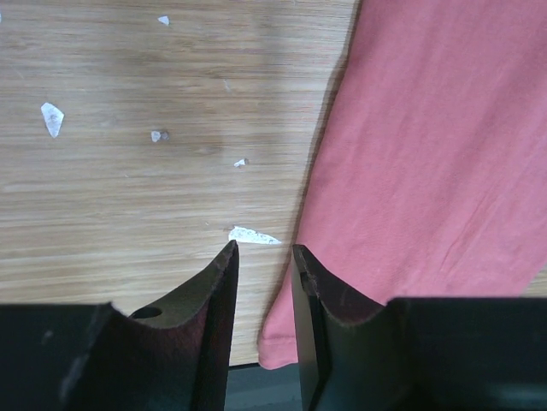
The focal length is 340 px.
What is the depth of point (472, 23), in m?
0.167
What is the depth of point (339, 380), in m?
0.060
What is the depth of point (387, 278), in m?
0.261
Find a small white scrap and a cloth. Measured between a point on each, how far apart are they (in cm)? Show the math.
Small white scrap: pixel (242, 235), depth ~ 21.6 cm
Cloth: pixel (426, 201), depth ~ 22.7 cm
Difference in the image plane ~ 12.5 cm
Depth difference = 22.7 - 21.6 = 1.1 cm
Total distance = sqrt(difference in the image plane**2 + depth difference**2) = sqrt(12.5**2 + 1.1**2) = 12.5 cm
